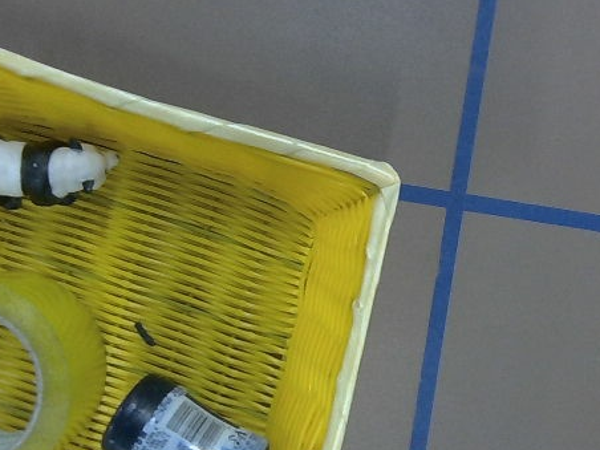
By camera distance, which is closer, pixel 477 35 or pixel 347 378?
pixel 347 378

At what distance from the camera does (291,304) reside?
1.170 feet

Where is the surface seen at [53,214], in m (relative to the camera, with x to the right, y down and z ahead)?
(-0.145, -0.006, 0.372)

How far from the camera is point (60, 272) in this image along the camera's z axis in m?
0.372

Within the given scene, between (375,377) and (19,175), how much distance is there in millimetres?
226

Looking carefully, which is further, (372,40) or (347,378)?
(372,40)

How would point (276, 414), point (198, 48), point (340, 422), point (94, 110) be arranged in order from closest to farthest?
point (340, 422), point (94, 110), point (276, 414), point (198, 48)

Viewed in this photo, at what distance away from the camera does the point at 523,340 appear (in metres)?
0.358

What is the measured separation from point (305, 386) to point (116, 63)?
8.74 inches

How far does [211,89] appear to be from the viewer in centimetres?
37.3

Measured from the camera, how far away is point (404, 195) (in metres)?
0.364

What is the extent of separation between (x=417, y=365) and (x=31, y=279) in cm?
22.7

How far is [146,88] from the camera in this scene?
376 mm

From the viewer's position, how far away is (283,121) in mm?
370

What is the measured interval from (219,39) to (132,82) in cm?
5.9

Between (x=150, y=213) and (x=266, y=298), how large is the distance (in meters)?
0.085

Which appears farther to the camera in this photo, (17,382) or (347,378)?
(17,382)

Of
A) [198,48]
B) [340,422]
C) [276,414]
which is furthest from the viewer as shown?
[198,48]

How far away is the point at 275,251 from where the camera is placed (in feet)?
1.172

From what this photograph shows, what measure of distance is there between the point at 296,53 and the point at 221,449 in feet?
0.749

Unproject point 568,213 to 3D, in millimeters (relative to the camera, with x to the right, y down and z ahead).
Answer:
(161, -7, 357)

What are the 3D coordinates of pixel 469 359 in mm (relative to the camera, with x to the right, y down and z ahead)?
(101, 80, 360)

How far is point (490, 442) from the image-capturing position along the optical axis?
358mm
